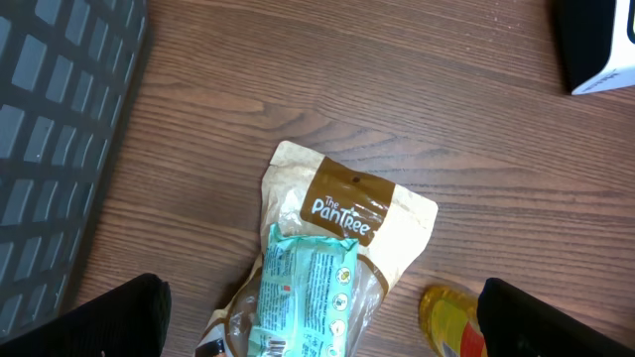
Operator: Teleop check — nudging the hand 10 centimetres forward, would it still be short of the snack bag at (327,199)?
Robot: Yes.
Operator: Is the gripper lined up with the snack bag at (327,199) to within 3.6 centimetres?
Robot: No.
Operator: tcp to the teal packet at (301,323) along the approach axis, how far
A rough figure will do.
Robot: 10 centimetres.
Operator: quick check: the yellow bottle left or right of the tool tip
Robot: Right.
Operator: find the forward offset of the yellow bottle from the fingertips along the tool axis
A rough figure will do.
Robot: 11 centimetres.
Operator: For alignment with the teal packet, how should the TCP move sideways and vertically in the tool frame? A rough figure will do.
Robot: 1 centimetre to the left / 13 centimetres down.
